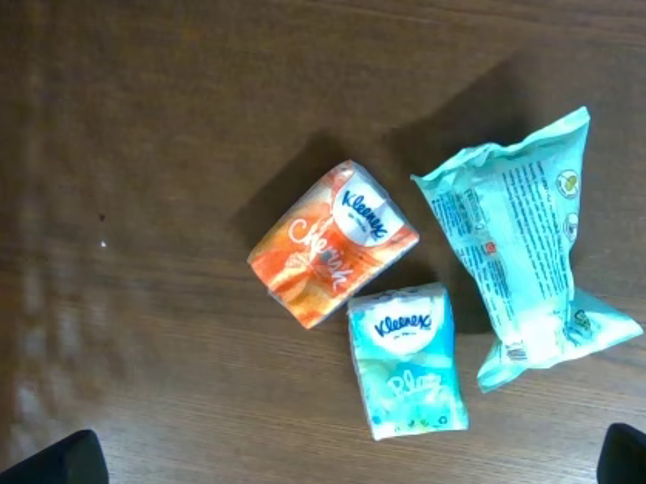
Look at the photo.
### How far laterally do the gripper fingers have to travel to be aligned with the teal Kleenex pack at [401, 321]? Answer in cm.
2.3 cm right

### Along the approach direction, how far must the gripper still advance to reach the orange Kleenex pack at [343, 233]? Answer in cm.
16.5 cm

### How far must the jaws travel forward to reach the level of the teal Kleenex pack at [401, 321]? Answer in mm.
146 mm

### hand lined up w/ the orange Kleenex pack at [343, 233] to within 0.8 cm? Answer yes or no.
no

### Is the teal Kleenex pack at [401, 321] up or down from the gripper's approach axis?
down

